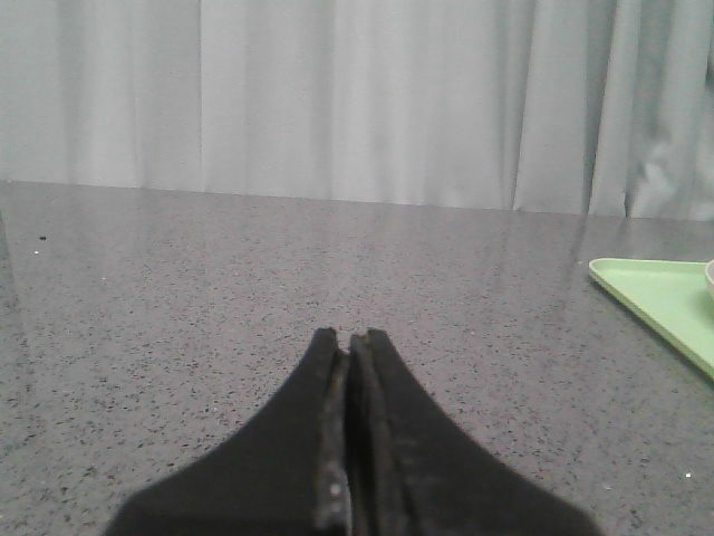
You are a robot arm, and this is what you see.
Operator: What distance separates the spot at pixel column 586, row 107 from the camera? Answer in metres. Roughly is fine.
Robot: That's 0.74 m.
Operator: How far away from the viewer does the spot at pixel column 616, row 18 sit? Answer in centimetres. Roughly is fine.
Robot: It's about 71 cm away.
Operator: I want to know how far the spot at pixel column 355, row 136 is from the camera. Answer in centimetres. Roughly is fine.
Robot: Around 75 cm.
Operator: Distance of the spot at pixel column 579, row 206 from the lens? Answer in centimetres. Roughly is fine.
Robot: 78 cm or so.
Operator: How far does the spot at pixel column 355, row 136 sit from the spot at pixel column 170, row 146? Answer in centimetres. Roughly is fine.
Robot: That's roughly 25 cm.
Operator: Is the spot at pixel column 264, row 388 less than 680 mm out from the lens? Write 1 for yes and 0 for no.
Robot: 1
